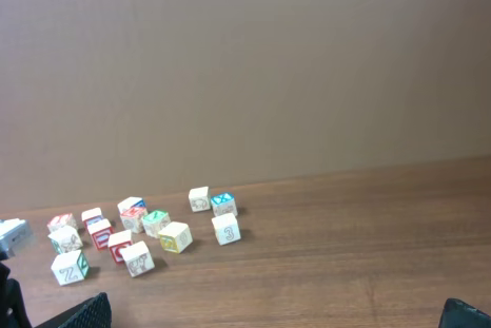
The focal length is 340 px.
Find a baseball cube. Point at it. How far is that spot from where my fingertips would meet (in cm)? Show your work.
Where the fingertips would meet: at (274, 314), depth ≈ 9.5 cm
Baseball cube: at (176, 233), depth ≈ 46.2 cm
Ahead = object depth - fingertip depth = 46.2 - 9.5 = 36.7 cm
Right of the fingertips ≈ -13.3 cm
Down from the fingertips ≈ 2.5 cm
Total distance = √(ahead² + right² + down²) = √(36.7² + (-13.3)² + 2.5²) = 39.1 cm
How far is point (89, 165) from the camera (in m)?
0.646
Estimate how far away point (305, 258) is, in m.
0.418
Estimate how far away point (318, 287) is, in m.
0.371
